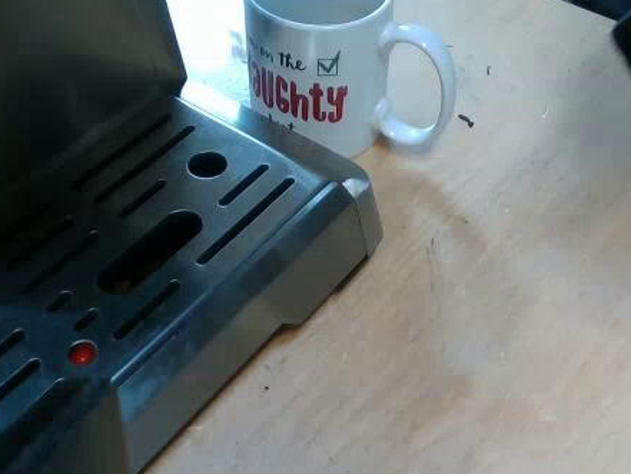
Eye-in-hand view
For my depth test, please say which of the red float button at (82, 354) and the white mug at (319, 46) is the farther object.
the white mug
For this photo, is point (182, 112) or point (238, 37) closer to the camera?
point (182, 112)
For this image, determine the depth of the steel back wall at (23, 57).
372 mm
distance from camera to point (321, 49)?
442 mm
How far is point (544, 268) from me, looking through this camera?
452 mm
